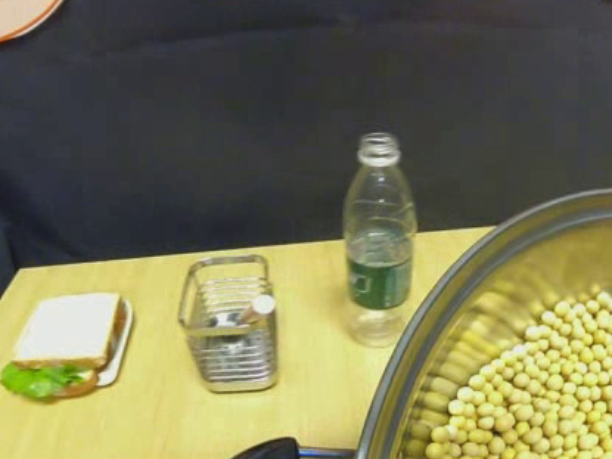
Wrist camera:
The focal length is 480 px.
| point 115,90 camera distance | 566 mm |
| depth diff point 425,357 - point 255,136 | -484 mm |
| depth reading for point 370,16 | 508 mm |
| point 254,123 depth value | 610 mm |
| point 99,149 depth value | 623 mm |
